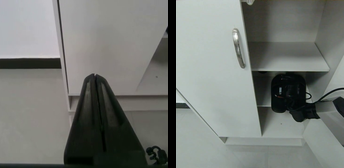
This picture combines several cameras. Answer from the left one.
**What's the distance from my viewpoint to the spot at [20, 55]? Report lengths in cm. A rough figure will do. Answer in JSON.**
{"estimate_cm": 59}

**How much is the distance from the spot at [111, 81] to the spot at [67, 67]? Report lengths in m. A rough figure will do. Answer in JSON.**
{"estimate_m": 0.12}

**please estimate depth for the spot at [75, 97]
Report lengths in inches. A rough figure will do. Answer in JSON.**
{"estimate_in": 22}

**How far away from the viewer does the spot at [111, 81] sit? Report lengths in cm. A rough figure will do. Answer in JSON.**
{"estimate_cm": 40}

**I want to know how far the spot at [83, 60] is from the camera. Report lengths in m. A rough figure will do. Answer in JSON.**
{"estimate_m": 0.34}

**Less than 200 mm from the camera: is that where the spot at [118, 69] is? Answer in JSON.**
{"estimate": false}

